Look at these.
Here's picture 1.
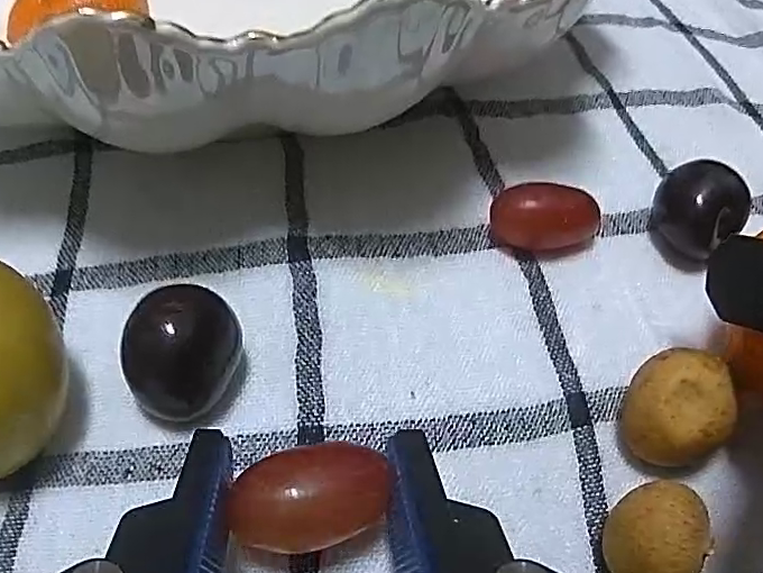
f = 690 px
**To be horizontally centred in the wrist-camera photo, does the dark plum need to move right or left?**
Right

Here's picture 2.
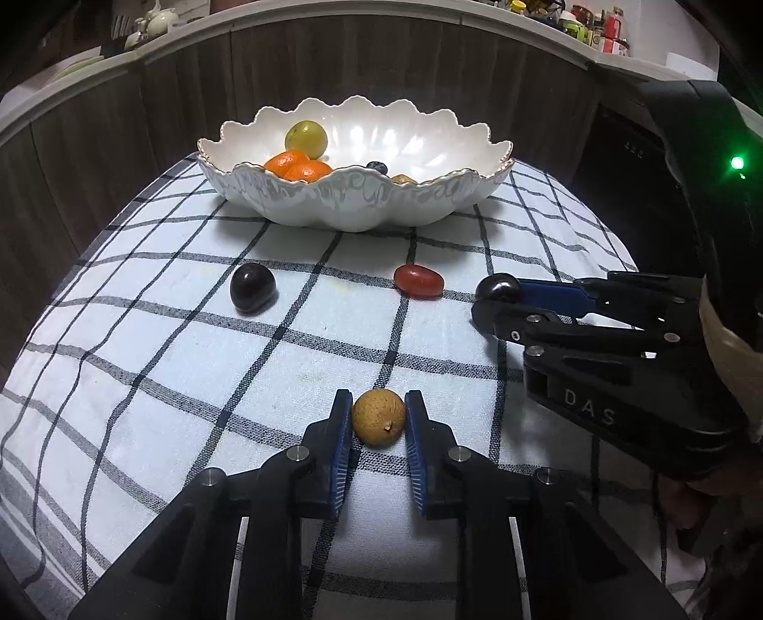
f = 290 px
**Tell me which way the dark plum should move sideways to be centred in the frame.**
Left

